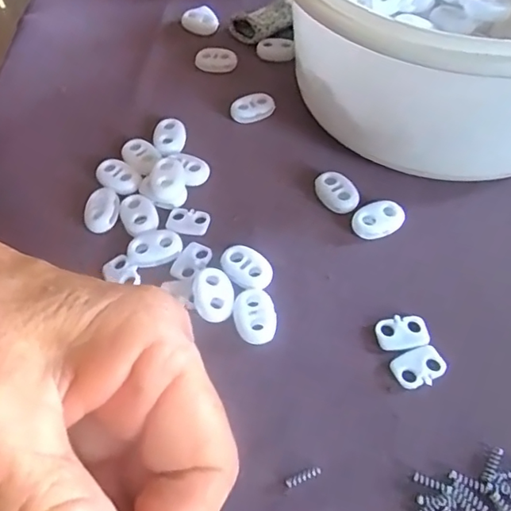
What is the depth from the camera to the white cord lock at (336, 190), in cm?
23.0
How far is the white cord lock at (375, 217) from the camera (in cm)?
22.1
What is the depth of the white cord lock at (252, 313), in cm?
19.8
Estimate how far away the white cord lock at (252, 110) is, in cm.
26.3
